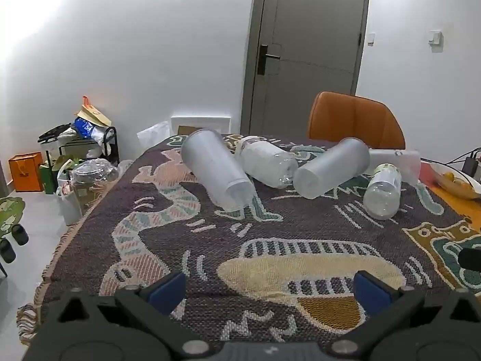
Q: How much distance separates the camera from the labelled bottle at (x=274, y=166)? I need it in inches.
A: 16.0 inches
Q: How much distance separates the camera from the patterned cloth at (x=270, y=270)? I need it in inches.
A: 10.6 inches
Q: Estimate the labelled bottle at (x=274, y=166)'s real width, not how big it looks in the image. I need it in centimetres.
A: 6.6 centimetres
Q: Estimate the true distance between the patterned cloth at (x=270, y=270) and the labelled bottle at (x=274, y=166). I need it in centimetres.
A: 19.3 centimetres
